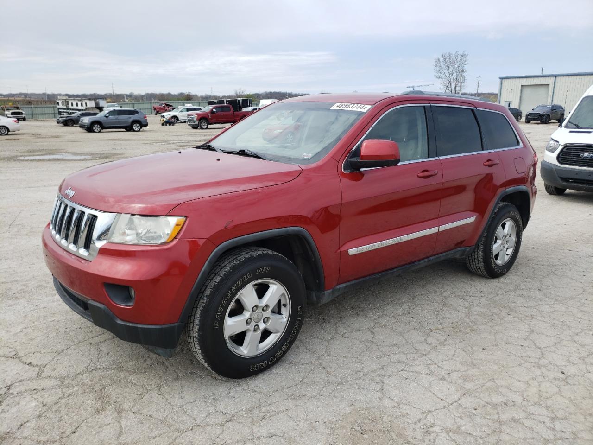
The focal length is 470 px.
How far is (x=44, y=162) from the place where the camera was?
46.0 feet

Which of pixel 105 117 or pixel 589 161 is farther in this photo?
pixel 105 117

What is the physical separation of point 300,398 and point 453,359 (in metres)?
1.18

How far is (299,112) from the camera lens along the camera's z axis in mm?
4039

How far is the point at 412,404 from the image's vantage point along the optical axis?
2.79 meters

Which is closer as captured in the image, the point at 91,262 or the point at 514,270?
the point at 91,262

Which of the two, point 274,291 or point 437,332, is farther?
point 437,332

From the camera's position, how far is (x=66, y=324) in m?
3.68

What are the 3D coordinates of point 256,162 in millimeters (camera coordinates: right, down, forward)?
(-285, -434, 3354)

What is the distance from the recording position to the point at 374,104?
3676mm

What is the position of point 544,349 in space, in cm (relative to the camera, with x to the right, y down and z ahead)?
(183, 94, 345)

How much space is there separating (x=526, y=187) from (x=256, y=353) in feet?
11.4

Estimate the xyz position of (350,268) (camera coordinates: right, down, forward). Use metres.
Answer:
(0.40, 0.34, 3.44)

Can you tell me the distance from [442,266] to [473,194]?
125cm

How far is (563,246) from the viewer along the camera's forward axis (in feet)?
19.5

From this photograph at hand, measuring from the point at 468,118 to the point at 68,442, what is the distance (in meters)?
4.07

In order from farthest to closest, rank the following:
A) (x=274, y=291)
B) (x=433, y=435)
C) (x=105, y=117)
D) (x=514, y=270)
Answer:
(x=105, y=117), (x=514, y=270), (x=274, y=291), (x=433, y=435)

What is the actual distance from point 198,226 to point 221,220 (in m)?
0.15

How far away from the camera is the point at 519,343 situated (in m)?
3.53

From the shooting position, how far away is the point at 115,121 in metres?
30.0

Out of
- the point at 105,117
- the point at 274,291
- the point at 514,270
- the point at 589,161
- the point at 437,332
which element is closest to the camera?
the point at 274,291

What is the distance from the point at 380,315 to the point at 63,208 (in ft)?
8.52

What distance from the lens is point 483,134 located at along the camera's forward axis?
453cm
